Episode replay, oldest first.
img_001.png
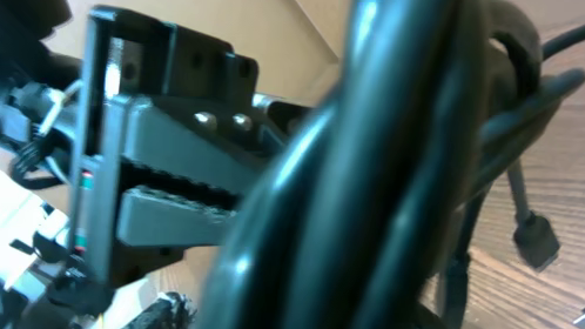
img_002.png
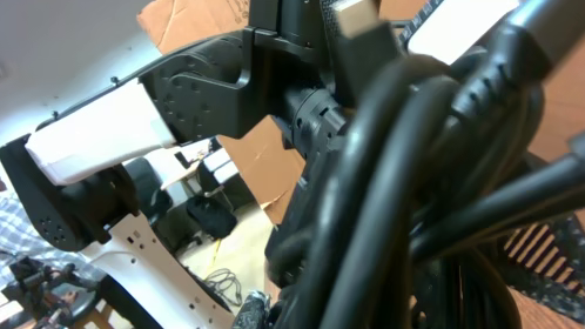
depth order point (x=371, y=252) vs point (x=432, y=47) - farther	point (x=432, y=47)
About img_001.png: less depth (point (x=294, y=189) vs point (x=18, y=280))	point (x=294, y=189)
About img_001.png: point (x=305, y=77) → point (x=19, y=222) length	2953 mm
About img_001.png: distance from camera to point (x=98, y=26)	126 mm
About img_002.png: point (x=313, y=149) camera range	207 mm
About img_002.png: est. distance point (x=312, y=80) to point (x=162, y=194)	3495 mm
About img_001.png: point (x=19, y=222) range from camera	2975 mm
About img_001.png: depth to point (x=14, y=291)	2871 mm
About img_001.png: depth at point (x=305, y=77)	1096 mm
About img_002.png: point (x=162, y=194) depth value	3498 mm
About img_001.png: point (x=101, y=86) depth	132 mm
